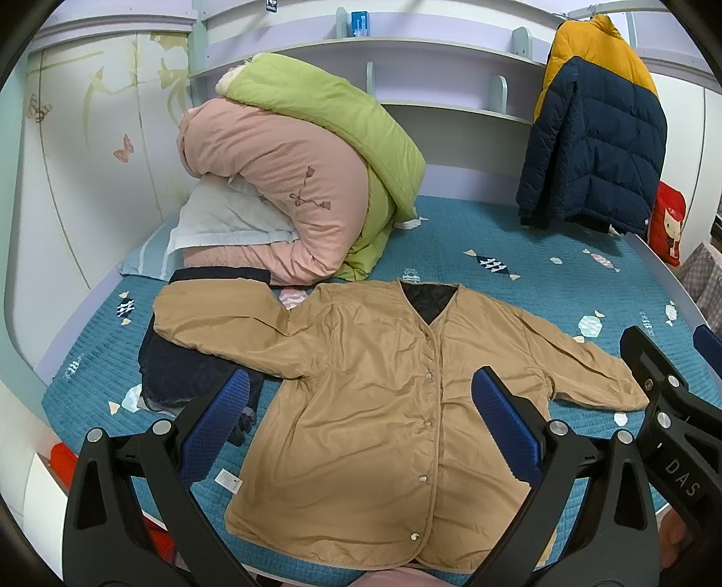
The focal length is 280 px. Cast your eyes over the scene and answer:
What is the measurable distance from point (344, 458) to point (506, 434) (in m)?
0.312

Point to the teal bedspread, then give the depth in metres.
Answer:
(519, 235), 0.838 metres

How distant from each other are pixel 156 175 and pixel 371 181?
2.599 ft

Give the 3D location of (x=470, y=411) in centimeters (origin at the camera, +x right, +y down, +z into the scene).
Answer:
(16.6, 18.2, 37.3)

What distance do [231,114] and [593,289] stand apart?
1.065 m

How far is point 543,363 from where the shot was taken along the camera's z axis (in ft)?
1.397

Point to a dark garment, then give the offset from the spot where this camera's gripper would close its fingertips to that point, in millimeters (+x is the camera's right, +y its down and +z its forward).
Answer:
(176, 375), offset (-299, 100, 230)

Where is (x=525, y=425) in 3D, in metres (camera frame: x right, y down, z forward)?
(0.051, 0.042, 0.068)

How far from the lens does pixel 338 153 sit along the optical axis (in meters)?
0.528

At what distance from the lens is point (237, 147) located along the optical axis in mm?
494

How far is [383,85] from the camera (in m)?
0.790

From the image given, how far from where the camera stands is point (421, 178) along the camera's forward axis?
75.7cm

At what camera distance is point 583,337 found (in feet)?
1.610

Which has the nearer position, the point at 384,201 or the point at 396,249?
the point at 384,201

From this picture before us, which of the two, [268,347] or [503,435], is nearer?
[503,435]

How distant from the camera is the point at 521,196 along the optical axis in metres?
0.742

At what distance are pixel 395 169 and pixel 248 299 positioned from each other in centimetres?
45.3

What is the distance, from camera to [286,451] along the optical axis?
32.7 cm

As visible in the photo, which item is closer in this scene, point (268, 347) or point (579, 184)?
point (268, 347)

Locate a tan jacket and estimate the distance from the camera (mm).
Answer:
(384,407), 388 mm
